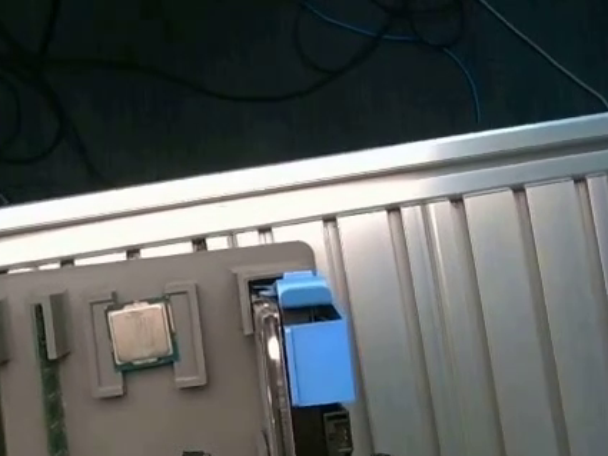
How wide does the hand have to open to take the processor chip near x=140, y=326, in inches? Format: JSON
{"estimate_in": 1.3}
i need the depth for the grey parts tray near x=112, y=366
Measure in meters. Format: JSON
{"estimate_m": 0.319}
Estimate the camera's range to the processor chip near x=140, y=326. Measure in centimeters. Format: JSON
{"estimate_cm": 31.7}
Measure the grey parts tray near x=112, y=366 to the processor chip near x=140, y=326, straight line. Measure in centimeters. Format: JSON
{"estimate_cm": 2.9}
